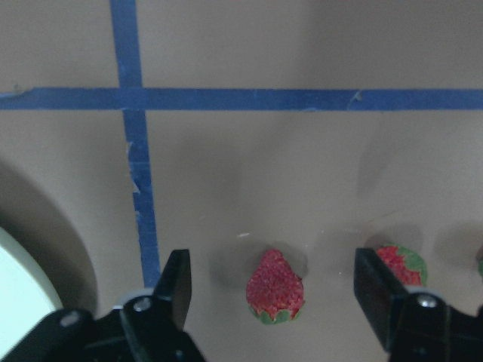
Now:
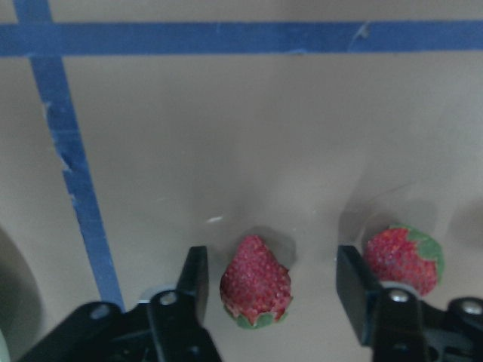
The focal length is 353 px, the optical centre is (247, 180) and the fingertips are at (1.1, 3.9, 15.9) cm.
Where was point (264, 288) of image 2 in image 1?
[282, 290]
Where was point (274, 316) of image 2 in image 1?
[290, 313]
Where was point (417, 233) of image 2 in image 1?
[405, 249]
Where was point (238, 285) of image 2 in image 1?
[262, 287]
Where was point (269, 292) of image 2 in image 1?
[286, 293]
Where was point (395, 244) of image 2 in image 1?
[388, 258]
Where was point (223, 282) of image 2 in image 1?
[250, 285]
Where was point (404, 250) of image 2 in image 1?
[394, 262]
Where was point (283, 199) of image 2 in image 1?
[298, 220]
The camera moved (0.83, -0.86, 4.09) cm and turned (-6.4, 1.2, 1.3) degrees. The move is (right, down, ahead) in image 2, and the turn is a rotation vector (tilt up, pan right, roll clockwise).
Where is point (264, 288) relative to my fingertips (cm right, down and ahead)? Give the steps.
In image 1: (282, 290)
Lens distortion: small
Without the rotation = (282, 290) rotated by (6.4, -1.2, -1.3) degrees = (276, 247)
Disparity in y = 247 − 288 = -41 px
Pixels from centre = 247 − 180 = 67 px
Depth = (focal length × move down − pixels from centre × move ahead) / disparity = (353 × (-0.86) − 67 × 4.09) / (-41) = (-303.58 − 274.03) / (-41) = -577.61 / (-41) = 14.1 cm
Right of the camera = (x − centre x) × depth / focal length = (264 − 247) × 14.1 / 353 = 0.7 cm
Down from the camera = (y − centre y) × depth / focal length = (288 − 180) × 14.1 / 353 = 4.3 cm
Offset = (right, down, depth) − fingertips = (0.7, 4.3, 14.1) − (1.1, 3.9, 15.9) = (-0.4, 0.4, -1.8) cm
Between the fingers? yes
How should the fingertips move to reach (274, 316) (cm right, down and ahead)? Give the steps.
In image 1: (290, 313)
Lens distortion: small
Without the rotation = (290, 313) rotated by (6.4, -1.2, -1.3) degrees = (284, 268)
Disparity in y = 268 − 316 = -48 px
Pixels from centre = 268 − 180 = 88 px
Depth = (focal length × move down − pixels from centre × move ahead) / disparity = (353 × (-0.86) − 88 × 4.09) / (-48) = (-303.58 − 359.92) / (-48) = -663.5 / (-48) = 13.8 cm
Right of the camera = (x − centre x) × depth / focal length = (274 − 247) × 13.8 / 353 = 1.1 cm
Down from the camera = (y − centre y) × depth / focal length = (316 − 180) × 13.8 / 353 = 5.3 cm
Offset = (right, down, depth) − fingertips = (1.1, 5.3, 13.8) − (1.1, 3.9, 15.9) = (0.0, 1.4, -2.1) cm
Between the fingers? maybe
